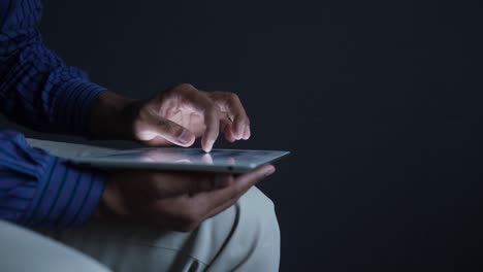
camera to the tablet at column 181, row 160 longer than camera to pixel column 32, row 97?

nope

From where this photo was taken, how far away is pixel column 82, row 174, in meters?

roughly 0.787m

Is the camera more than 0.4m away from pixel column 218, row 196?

yep

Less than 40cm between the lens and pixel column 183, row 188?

nope

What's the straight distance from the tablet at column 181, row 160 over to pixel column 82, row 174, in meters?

roughly 0.113m

